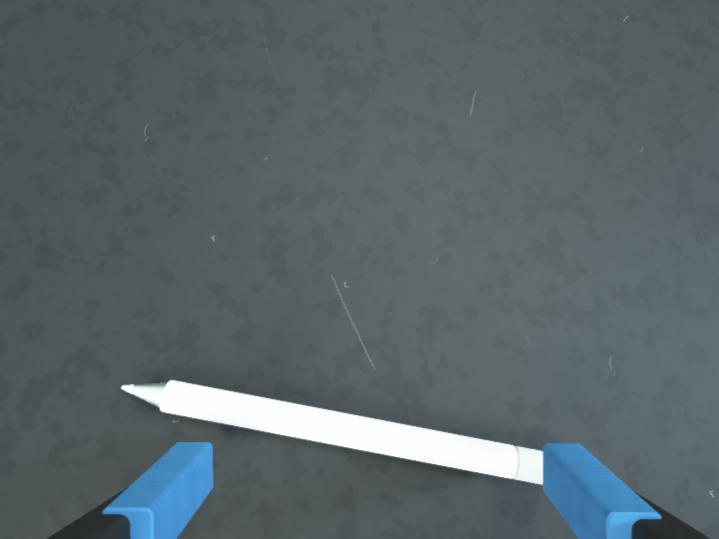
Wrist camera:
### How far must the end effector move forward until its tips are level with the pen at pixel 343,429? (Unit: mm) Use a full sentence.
Looking down the gripper's axis, the fingertips are behind the pen at pixel 343,429 by 12 millimetres.

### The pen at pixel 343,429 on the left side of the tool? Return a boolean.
true

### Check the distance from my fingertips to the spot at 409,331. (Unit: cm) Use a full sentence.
Measured from the fingertips, the spot at 409,331 is 4.8 centimetres away.

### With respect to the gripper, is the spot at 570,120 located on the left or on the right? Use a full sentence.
To center on the spot at 570,120, the arm must translate right.

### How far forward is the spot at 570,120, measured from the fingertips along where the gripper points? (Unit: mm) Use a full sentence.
The approach-axis offset between the TCP and the spot at 570,120 is 57 millimetres.

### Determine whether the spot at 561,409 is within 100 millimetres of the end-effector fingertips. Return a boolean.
true

